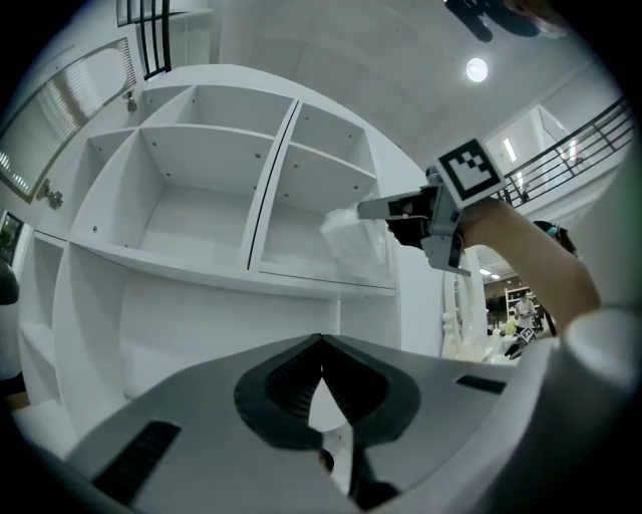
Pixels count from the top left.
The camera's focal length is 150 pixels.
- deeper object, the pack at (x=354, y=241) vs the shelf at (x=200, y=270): the pack
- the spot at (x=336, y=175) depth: 39.4 cm
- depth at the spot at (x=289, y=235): 51.2 cm
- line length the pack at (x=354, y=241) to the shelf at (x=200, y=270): 24.2 cm
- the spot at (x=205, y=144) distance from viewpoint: 27.7 cm
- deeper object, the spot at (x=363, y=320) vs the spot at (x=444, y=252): the spot at (x=363, y=320)
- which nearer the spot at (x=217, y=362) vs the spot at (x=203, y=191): the spot at (x=217, y=362)
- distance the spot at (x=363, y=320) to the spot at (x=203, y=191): 67.1 cm
